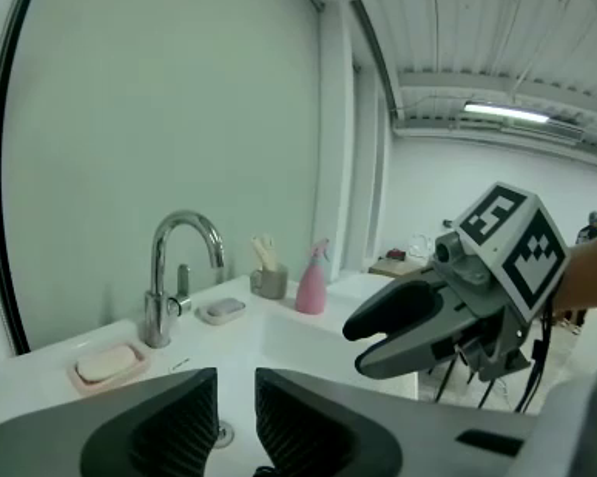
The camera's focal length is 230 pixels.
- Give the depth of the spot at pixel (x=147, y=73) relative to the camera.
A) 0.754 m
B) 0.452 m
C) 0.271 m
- B)
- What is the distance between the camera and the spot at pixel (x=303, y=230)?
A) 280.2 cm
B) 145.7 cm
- B)
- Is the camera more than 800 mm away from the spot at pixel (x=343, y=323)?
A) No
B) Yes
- A)
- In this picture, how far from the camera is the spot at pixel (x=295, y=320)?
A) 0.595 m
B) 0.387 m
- A)
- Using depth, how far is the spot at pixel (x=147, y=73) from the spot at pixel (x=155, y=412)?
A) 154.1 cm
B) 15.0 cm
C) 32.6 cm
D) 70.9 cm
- D)
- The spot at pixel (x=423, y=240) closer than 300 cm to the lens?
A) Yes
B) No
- B)
